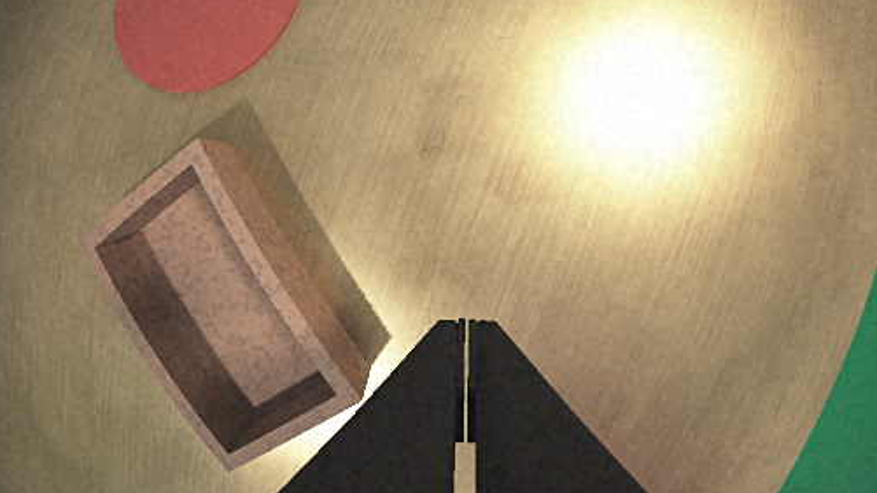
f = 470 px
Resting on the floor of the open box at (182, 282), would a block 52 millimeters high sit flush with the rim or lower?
No.

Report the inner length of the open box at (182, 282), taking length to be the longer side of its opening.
98 millimeters.

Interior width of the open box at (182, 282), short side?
57 millimeters.

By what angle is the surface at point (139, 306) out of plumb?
1 deg.

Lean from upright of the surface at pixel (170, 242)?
90 deg.

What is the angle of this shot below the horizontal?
83 deg.

